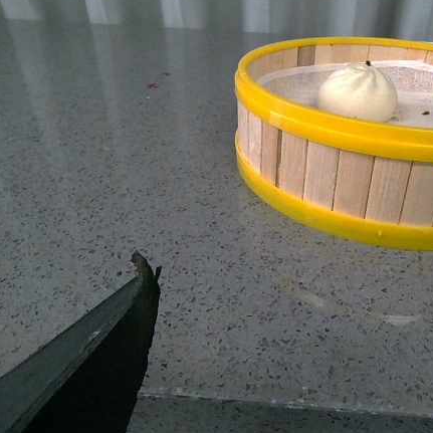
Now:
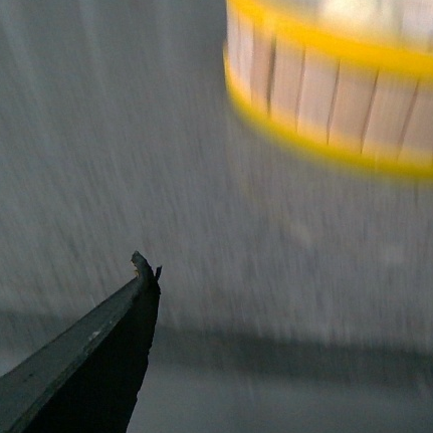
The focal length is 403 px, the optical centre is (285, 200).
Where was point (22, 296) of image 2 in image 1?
hidden
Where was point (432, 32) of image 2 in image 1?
[428, 102]
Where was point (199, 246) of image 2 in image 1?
[215, 318]
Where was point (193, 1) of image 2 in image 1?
[208, 87]
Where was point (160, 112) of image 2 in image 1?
[179, 191]
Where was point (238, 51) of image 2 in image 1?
[248, 134]
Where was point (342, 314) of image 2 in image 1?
[352, 381]
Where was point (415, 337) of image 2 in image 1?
[425, 401]
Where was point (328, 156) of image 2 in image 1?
[334, 225]
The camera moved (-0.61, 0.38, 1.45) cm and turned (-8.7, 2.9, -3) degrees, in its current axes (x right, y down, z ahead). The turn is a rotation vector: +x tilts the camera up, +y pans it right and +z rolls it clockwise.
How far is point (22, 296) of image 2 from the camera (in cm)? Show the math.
Match in image 1: hidden, so can't triangulate
Estimated depth: about 13.6 cm
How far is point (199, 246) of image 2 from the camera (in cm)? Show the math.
Match in image 1: (215, 318)
Lens distortion: small
Corrected for the turn = (215, 318) rotated by (8.7, -2.9, 3) degrees = (192, 251)
Disparity in x = 192 - 199 = -7 px, too small to triangulate
Estimated depth: about 15.9 cm
